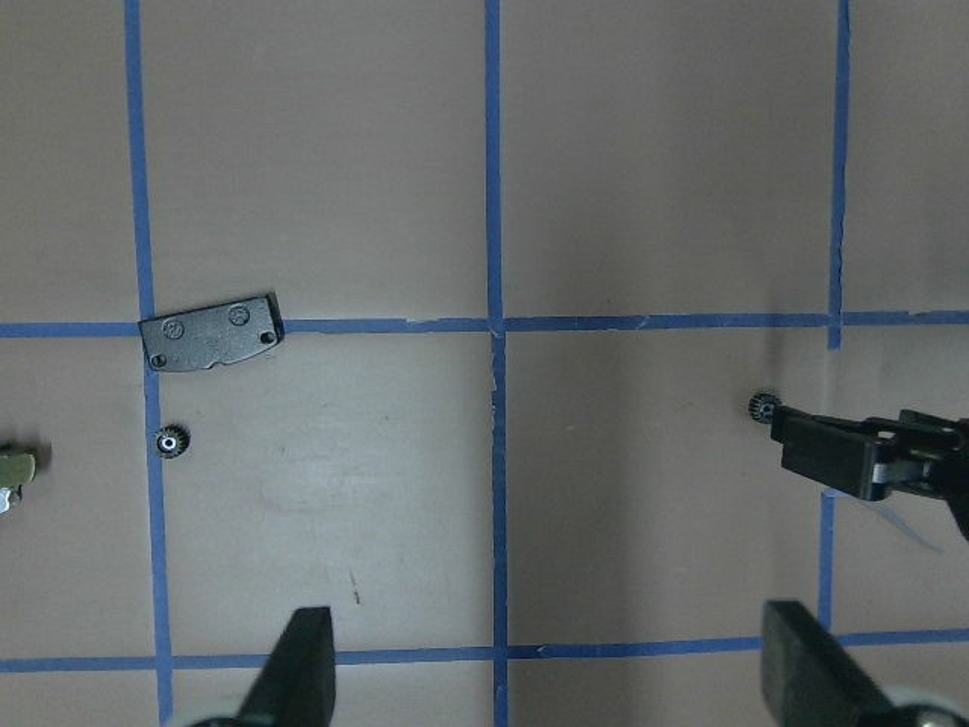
Query: left/right distance from the fingertips to the small black toothed bearing gear at 173,438
Result: 23.1 cm left
Query: Robot, how far forward along the gripper's pointing direction is the small black toothed bearing gear at 173,438 from your fingertips?
Result: 31.9 cm
